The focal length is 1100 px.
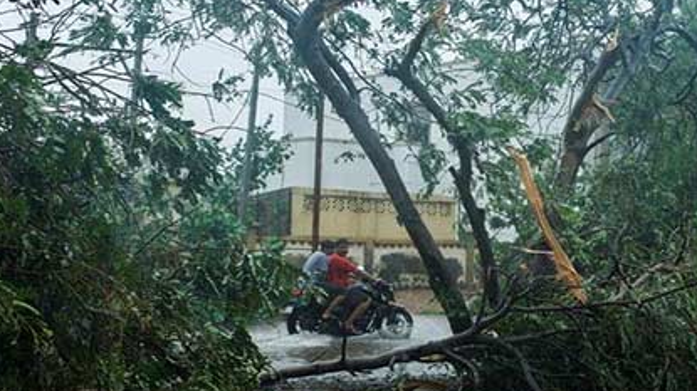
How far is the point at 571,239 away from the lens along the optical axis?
8178 millimetres

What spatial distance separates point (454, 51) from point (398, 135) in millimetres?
1002

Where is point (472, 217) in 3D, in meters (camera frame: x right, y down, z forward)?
(0.92, 0.16, 8.09)

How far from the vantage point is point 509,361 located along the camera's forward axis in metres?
7.56

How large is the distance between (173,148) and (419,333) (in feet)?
38.3

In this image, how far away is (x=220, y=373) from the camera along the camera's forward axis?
5.16 metres

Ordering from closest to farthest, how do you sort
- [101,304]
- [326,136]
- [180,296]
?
1. [101,304]
2. [180,296]
3. [326,136]

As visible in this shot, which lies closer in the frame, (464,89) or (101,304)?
(101,304)

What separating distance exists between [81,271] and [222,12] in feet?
16.8

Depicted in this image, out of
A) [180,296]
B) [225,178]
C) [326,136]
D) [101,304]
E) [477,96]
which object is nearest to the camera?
[101,304]

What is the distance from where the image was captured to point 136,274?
4.89 metres

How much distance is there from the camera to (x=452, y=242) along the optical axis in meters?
25.0

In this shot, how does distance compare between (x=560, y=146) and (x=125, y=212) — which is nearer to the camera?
(x=125, y=212)

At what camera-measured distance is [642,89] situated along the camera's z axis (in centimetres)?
1046

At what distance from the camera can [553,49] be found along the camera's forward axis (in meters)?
10.2

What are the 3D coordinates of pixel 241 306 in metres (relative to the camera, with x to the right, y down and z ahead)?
(-0.54, 0.57, 5.65)

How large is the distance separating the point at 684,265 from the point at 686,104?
350 centimetres

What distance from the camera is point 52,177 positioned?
15.8 ft

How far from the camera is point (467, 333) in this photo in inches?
295

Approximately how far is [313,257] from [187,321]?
8.47 m

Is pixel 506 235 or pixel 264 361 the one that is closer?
pixel 264 361

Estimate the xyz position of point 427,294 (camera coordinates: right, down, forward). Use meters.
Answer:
(1.78, 2.24, 24.78)

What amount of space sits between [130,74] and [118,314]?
5.59ft
